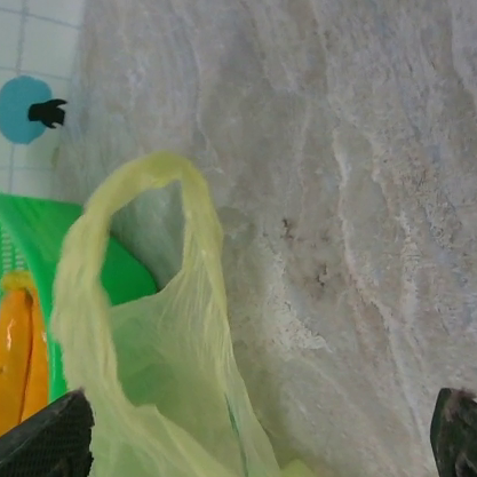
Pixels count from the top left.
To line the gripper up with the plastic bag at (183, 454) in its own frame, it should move 3.9 centimeters to the left and 12.5 centimeters down.
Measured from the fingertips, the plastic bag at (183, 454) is 16.1 centimeters away.
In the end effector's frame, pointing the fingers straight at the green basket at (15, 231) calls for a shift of 16.9 centimeters to the left and 4.9 centimeters down.
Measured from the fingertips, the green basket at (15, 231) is 27.5 centimeters away.
